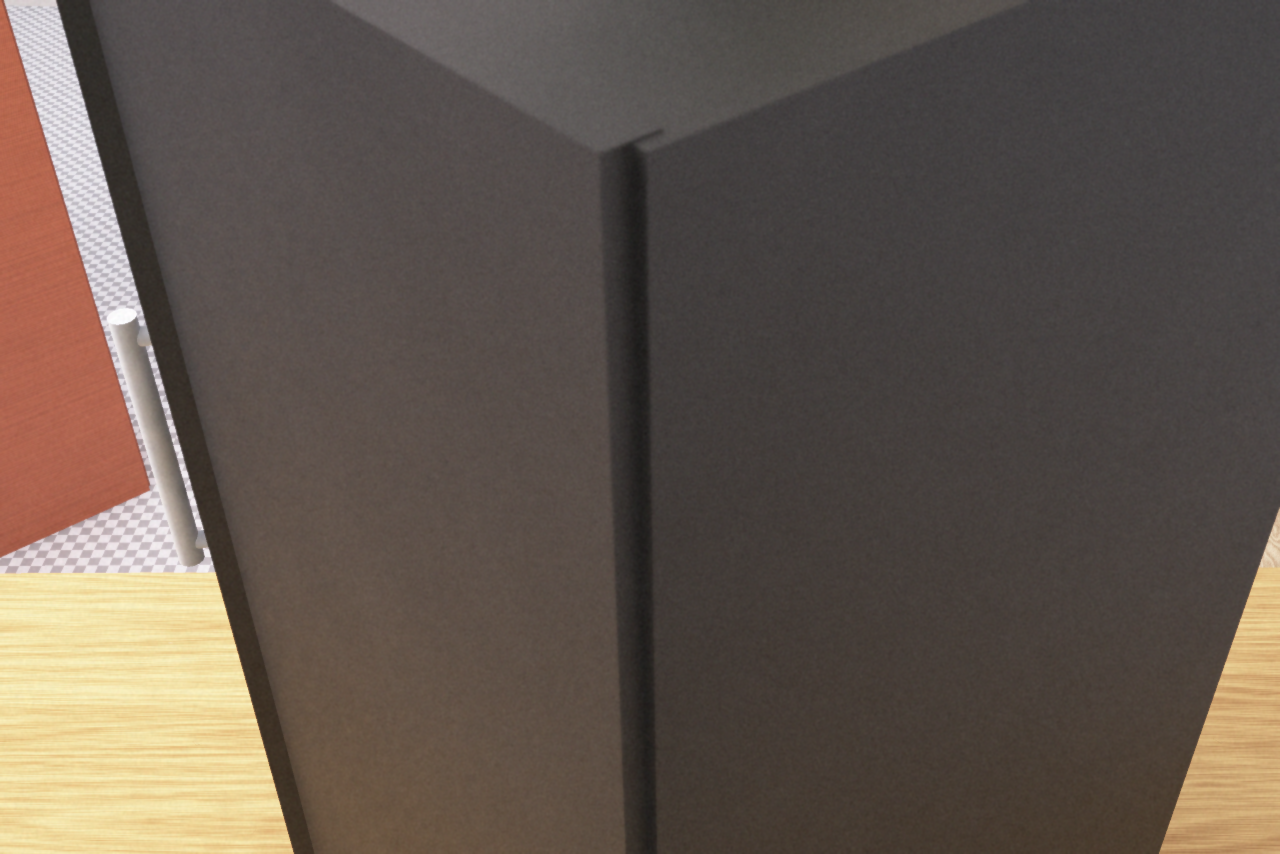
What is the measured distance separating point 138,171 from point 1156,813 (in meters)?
0.448

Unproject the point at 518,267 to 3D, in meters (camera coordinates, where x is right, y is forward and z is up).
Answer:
(-0.020, 0.238, 0.027)

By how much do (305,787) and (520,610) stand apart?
28.4 centimetres

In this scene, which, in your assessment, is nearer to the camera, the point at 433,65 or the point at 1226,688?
the point at 433,65

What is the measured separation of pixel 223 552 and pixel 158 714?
372 millimetres

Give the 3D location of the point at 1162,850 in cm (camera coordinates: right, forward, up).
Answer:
(26.8, 72.6, -21.7)

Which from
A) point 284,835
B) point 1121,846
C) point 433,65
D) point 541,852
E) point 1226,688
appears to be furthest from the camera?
point 1226,688

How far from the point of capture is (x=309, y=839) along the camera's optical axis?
1.914 ft

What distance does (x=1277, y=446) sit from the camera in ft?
1.467

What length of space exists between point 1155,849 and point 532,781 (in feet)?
1.191

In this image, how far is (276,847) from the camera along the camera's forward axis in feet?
2.415

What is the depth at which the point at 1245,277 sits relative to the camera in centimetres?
36.7

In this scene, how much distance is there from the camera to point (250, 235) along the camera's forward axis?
13.25 inches

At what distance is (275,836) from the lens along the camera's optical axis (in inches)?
29.19

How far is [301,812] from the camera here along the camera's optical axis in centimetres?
57.2

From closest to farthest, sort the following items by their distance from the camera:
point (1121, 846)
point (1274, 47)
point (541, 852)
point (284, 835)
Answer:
1. point (1274, 47)
2. point (541, 852)
3. point (1121, 846)
4. point (284, 835)

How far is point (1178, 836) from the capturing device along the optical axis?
0.732 m

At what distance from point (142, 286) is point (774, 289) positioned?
0.802 feet

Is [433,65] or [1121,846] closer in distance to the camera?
[433,65]

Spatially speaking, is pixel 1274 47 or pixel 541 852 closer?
pixel 1274 47

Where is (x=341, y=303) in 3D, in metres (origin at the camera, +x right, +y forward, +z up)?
(-0.065, 0.308, 0.027)

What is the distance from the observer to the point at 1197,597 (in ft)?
1.535

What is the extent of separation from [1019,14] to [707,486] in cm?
10.0
